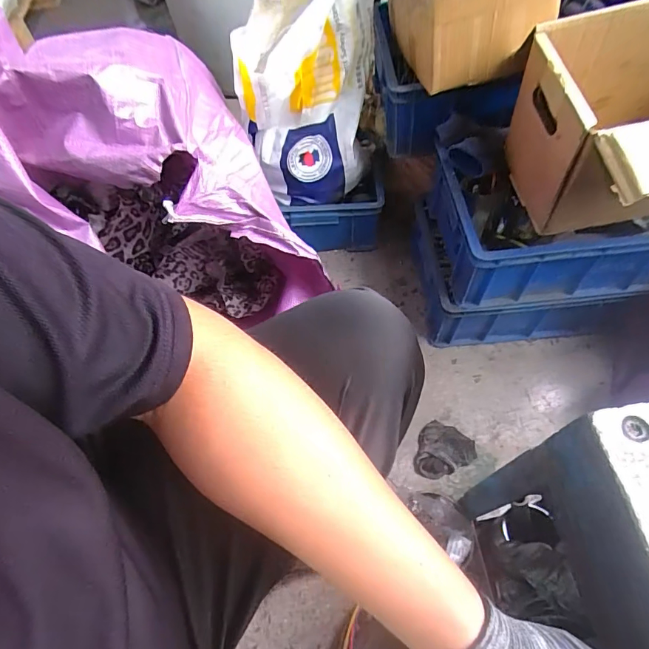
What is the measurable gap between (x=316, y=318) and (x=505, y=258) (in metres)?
0.39

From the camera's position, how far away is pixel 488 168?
0.75m

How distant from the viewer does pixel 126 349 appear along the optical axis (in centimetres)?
24.3

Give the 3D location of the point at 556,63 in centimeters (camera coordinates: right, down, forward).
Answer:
(28.6, -32.2, 52.9)

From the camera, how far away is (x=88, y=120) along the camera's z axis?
0.54 metres

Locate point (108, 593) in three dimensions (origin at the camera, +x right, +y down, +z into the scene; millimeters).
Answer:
(-114, 142, 223)

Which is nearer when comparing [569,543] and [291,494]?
[291,494]

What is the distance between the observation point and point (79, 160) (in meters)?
0.54

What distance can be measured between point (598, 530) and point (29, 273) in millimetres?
431

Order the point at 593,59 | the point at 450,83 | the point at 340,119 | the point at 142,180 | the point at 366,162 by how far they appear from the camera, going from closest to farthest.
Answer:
the point at 142,180
the point at 593,59
the point at 450,83
the point at 340,119
the point at 366,162

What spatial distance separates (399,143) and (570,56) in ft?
0.97

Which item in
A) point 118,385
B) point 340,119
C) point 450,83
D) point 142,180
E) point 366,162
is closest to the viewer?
point 118,385

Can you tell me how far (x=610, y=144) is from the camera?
0.48 meters

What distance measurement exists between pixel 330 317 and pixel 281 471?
0.494 ft

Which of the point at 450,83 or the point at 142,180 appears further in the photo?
the point at 450,83

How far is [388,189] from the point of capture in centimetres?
100.9

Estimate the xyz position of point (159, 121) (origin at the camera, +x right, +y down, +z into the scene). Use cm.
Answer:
(-21.3, -26.1, 54.8)

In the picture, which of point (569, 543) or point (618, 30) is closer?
point (569, 543)

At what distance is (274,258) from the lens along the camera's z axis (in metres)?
0.77

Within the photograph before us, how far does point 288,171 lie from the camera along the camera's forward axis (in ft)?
2.79

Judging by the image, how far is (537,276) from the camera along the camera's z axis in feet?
2.27

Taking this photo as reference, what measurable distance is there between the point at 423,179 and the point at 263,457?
2.629ft

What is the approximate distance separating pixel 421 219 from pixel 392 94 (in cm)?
27.6
